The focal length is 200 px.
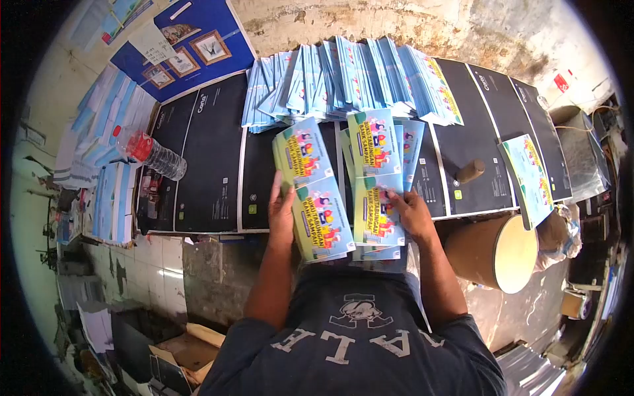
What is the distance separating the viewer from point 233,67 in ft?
2.045

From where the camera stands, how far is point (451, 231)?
3.537ft

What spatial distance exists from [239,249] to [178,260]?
2.280 feet

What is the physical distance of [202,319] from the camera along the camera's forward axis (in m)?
1.238

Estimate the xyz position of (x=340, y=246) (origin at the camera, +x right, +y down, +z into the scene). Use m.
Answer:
(0.036, 0.089, 0.386)

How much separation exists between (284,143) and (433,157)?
1.315 ft

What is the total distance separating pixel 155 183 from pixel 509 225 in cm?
147.9

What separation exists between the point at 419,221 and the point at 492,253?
25.23 inches

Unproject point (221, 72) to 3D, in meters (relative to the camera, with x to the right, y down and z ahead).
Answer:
(-0.413, -0.525, 0.640)

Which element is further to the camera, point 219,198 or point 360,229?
point 219,198

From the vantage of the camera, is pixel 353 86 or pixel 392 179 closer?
pixel 392 179

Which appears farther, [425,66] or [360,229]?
[425,66]

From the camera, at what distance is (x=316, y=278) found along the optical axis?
19.46 inches

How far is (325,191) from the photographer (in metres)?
0.410

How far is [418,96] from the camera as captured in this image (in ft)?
1.589

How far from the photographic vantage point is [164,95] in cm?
65.9

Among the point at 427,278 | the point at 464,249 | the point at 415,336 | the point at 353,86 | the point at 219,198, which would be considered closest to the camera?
the point at 415,336

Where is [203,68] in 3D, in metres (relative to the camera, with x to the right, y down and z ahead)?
(-0.483, -0.535, 0.596)

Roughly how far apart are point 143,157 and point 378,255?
676 mm

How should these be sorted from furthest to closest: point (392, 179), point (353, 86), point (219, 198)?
point (219, 198) > point (353, 86) > point (392, 179)

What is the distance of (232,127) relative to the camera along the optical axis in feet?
1.968

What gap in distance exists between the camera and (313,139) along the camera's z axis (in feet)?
1.420

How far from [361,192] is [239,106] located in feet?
1.682
